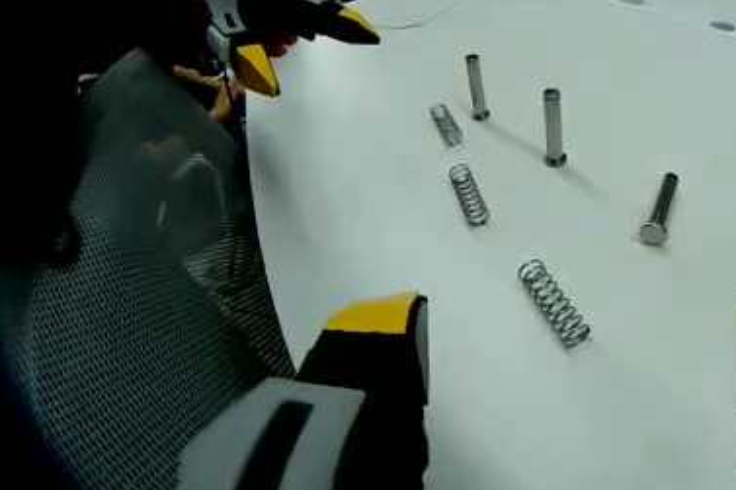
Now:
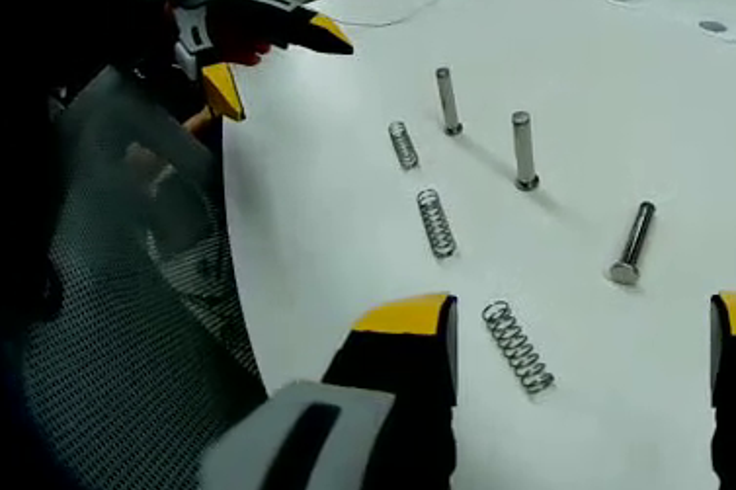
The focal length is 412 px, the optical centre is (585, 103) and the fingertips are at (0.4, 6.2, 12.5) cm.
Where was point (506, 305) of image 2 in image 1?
[541, 263]
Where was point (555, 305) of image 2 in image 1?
[587, 266]
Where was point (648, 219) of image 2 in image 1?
[672, 188]
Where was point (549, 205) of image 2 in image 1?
[576, 180]
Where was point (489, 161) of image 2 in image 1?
[516, 141]
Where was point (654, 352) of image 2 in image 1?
[684, 307]
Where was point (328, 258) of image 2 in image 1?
[359, 230]
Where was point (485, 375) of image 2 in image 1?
[516, 334]
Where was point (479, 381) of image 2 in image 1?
[508, 341]
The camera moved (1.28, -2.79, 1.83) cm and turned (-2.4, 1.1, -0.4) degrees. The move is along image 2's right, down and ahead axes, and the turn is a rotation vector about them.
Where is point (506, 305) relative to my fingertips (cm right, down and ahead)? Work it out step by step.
Same point in image 1: (541, 263)
Lens distortion: too large to triangulate
Estimated depth ≈ 19.9 cm
Right of the camera ≈ -4.2 cm
Down from the camera ≈ 10.8 cm
Offset = (right, down, depth) − fingertips = (-4.2, 10.8, 19.9) − (0.4, 6.2, 12.5) = (-4.6, 4.6, 7.4) cm
Between the fingers? no
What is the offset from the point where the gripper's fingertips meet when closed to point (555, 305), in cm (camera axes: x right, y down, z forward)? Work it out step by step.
Same point in image 1: (587, 266)
Lens distortion: too large to triangulate
Estimated depth ≈ 20.8 cm
Right of the camera ≈ -1.6 cm
Down from the camera ≈ 11.1 cm
Offset = (right, down, depth) − fingertips = (-1.6, 11.1, 20.8) − (0.4, 6.2, 12.5) = (-2.0, 4.9, 8.3) cm
Between the fingers? no
